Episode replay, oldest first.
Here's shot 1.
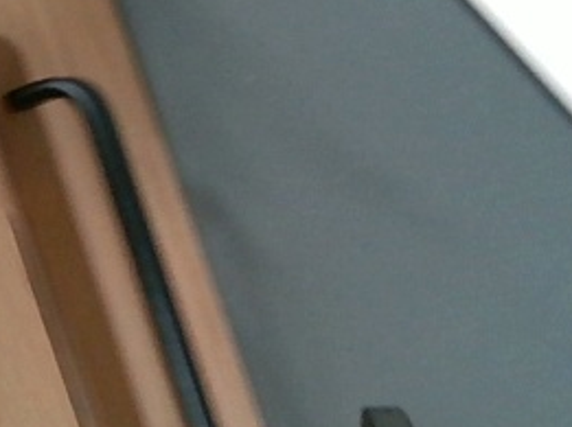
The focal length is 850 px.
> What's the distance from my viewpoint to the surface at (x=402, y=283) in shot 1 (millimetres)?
395
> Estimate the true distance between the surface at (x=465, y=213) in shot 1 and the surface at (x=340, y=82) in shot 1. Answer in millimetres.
78
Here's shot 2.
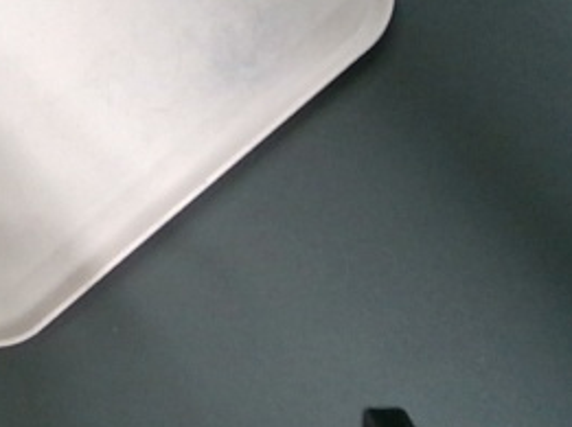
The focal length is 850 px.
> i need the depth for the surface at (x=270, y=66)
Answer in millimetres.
394
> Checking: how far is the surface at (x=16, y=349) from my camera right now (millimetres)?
392
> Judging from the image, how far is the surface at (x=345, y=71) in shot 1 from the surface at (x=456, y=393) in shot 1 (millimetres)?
152
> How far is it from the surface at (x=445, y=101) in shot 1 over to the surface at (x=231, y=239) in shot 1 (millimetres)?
118
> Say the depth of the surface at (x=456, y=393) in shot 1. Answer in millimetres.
400
